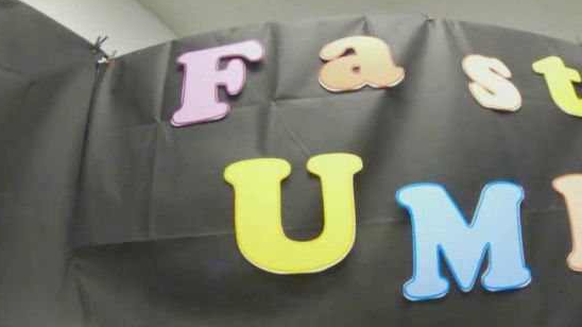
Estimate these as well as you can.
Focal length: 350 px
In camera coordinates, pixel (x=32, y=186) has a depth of 0.65 metres.
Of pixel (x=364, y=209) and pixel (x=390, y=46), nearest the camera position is pixel (x=364, y=209).
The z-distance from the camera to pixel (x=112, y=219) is 0.78 metres.
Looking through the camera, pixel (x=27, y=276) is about 0.55 metres away.
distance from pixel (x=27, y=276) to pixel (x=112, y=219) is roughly 0.28 metres
